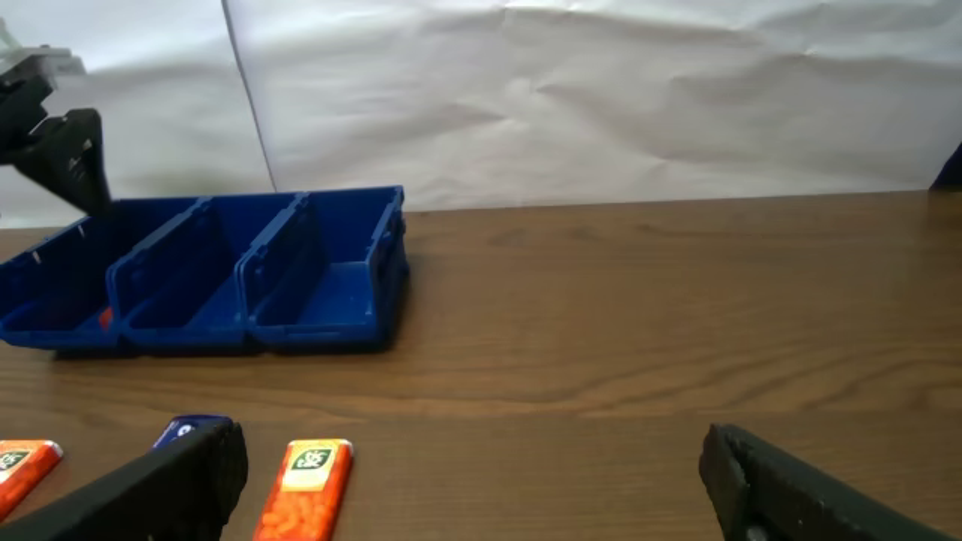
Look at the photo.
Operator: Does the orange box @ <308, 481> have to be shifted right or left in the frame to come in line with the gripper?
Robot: right
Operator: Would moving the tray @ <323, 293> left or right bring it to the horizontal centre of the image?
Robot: right
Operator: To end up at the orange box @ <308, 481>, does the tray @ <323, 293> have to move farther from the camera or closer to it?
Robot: closer
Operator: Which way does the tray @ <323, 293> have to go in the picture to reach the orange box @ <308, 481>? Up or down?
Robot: down
